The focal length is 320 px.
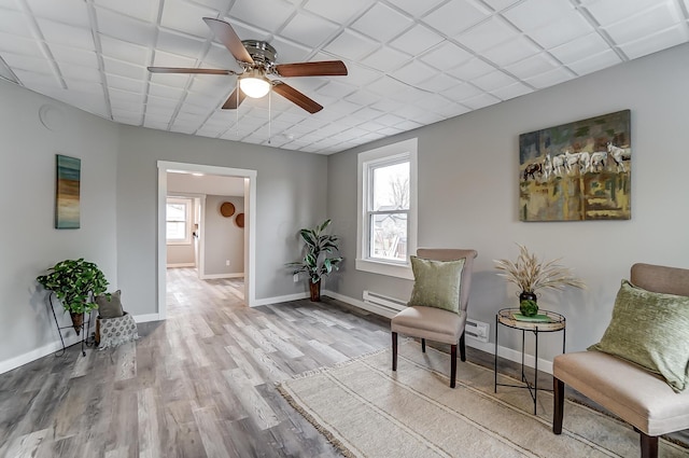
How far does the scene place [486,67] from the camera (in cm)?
246

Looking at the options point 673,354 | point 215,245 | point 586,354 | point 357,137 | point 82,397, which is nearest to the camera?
point 673,354

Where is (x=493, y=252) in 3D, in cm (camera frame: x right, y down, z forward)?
(150, 24, 324)

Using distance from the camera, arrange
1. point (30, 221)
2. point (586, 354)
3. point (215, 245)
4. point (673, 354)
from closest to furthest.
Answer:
point (673, 354)
point (586, 354)
point (30, 221)
point (215, 245)

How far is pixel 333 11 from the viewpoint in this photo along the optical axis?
1.83 metres

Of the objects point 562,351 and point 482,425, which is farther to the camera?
point 562,351

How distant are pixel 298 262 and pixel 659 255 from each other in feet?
14.3

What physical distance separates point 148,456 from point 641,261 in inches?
134

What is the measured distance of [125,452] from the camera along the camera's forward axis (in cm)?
180

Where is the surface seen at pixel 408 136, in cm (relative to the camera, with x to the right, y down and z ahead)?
(82, -119, 414)

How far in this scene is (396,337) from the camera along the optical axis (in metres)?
2.81

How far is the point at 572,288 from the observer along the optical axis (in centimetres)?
265

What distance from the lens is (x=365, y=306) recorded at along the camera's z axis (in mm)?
4848

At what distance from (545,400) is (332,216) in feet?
13.1

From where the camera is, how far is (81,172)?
3479mm

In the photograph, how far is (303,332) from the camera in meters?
3.84

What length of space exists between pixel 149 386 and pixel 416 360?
89.1 inches

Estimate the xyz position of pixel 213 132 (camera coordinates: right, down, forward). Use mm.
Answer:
(-1732, -1283, 4270)

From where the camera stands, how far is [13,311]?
282cm

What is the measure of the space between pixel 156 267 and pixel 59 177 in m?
1.51

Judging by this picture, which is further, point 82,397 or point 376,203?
point 376,203

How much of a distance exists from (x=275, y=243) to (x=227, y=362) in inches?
96.9
